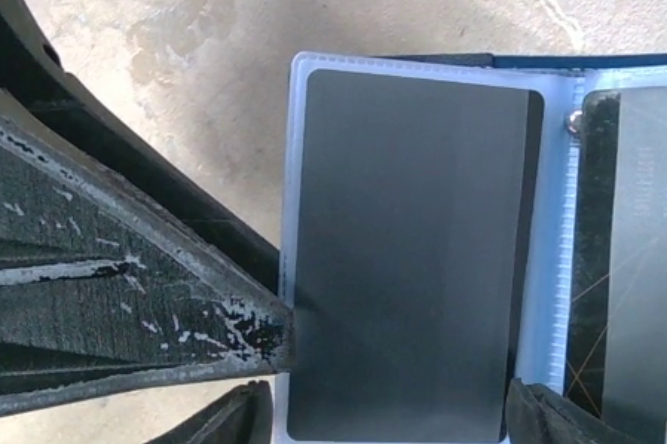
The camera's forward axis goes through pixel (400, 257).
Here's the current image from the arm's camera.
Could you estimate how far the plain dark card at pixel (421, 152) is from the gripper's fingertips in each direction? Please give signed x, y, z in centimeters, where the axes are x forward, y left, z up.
[-0.9, -0.7, 4.9]
